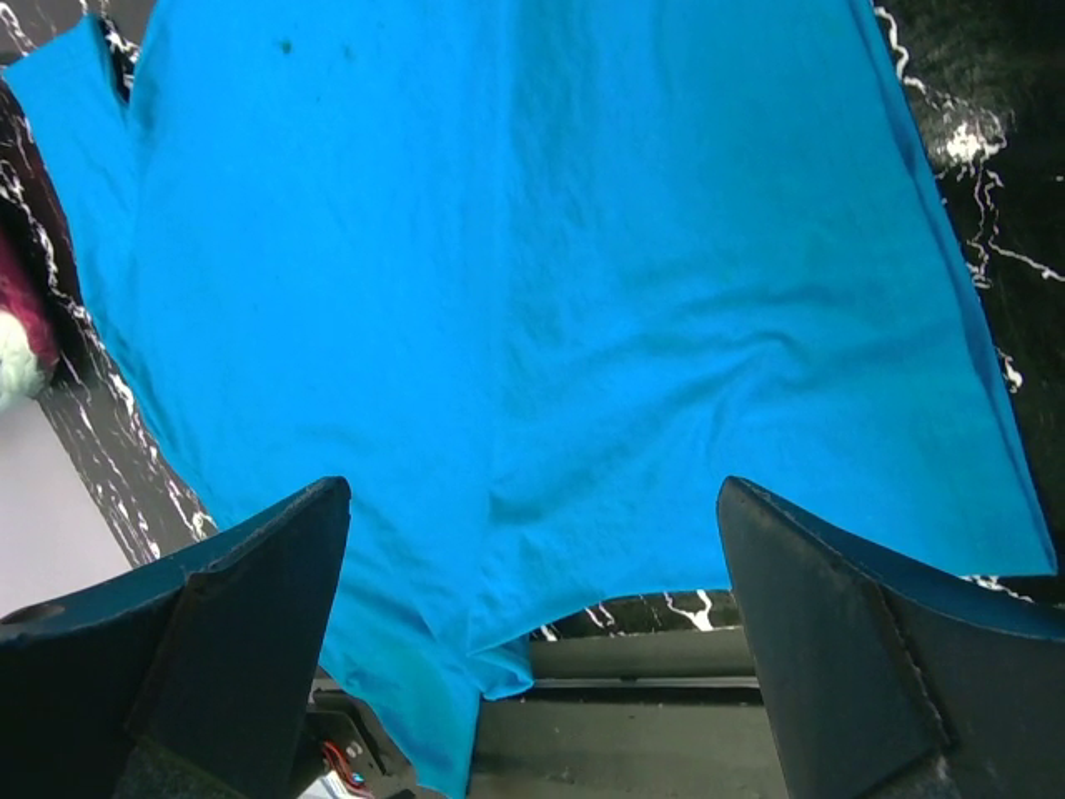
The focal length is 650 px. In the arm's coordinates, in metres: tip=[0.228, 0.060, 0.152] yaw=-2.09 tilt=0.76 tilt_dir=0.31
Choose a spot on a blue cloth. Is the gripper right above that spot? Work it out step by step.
Blue cloth: pixel (530, 267)
Spot straight below the gripper: (738, 344)
Offset right in the picture ≈ -0.097 m
Offset up in the picture ≈ 0.021 m
Picture right, in the arm's axes = (cos(yaw), sin(yaw)) = (cos(-2.09), sin(-2.09)) = (-0.496, -0.868)
Picture up, in the arm's axes = (-sin(yaw), cos(yaw)) = (0.868, -0.496)
Move = offset right × picture right + offset up × picture up = -0.097 × (-0.496, -0.868) + 0.021 × (0.868, -0.496) = (0.066, 0.074) m
New position = tip + move = (0.228, 0.060) + (0.066, 0.074) = (0.294, 0.134) m
Length of the move = √(0.066² + 0.074²) = 0.099 m
Lined up (within 0.02 m)? 0.099 ≥ 0.02, so no
